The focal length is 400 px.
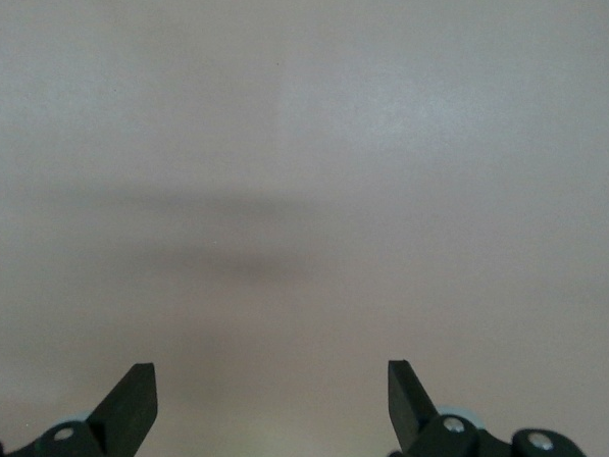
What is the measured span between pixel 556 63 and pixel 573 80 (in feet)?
0.105

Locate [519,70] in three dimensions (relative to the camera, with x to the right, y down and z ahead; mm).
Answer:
(286, -210, 521)

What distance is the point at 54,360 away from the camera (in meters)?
0.662

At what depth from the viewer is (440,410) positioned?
0.637 meters

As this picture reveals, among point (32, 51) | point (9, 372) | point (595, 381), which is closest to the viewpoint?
point (32, 51)

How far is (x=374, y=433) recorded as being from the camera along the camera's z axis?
0.644m

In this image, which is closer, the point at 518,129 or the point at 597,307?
the point at 518,129

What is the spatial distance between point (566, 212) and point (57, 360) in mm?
834

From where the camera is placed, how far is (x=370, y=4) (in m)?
0.518

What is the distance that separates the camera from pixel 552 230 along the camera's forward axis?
0.564 metres

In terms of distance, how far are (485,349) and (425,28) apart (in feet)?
1.558

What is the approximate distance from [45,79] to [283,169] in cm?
37.7

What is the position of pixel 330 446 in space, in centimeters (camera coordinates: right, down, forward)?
(4.2, 36.2, 65.6)

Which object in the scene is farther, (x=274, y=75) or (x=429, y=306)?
(x=429, y=306)

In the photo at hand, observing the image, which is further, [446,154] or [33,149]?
[33,149]

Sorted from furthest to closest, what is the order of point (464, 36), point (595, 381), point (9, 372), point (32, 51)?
point (9, 372) → point (595, 381) → point (32, 51) → point (464, 36)

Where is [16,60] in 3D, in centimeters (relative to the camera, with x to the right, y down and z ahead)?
(-42.4, -24.7, 56.7)

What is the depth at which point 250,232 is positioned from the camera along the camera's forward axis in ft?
1.968

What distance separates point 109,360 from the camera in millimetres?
653

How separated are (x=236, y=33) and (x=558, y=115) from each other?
0.452 meters

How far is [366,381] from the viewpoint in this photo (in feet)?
2.070

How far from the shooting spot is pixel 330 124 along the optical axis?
1.823 ft

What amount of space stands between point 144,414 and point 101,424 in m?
0.027
